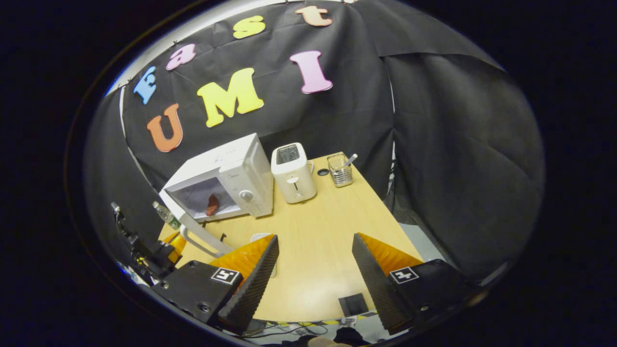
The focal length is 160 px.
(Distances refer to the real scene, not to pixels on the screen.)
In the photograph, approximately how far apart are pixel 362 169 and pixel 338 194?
58.4 centimetres

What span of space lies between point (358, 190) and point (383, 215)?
157mm

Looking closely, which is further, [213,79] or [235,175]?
[213,79]

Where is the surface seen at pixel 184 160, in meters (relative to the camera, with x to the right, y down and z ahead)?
(-0.847, -0.128, 0.777)

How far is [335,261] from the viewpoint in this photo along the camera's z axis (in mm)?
351

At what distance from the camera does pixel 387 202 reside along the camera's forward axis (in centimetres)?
132.3

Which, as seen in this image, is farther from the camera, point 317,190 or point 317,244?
point 317,190

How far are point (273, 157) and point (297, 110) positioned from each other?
1.276 feet

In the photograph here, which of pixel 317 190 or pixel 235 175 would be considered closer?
pixel 235 175

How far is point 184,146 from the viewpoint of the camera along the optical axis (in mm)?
736

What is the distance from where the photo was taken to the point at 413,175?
3.022 feet

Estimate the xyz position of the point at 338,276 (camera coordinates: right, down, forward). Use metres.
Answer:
(0.068, 0.283, 0.311)

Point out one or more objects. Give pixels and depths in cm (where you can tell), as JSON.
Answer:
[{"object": "microwave", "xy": [250, 168], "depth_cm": 47.1}, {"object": "white toaster", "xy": [293, 173], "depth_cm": 50.9}, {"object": "wire basket", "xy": [341, 169]}, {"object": "door handle", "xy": [200, 243]}, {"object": "water bottle", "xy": [167, 217]}]

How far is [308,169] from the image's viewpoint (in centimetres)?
54.0

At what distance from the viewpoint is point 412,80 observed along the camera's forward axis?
21.41 inches

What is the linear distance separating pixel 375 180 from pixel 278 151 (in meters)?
0.85

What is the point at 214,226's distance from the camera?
548mm

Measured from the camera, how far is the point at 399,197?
1.19 meters
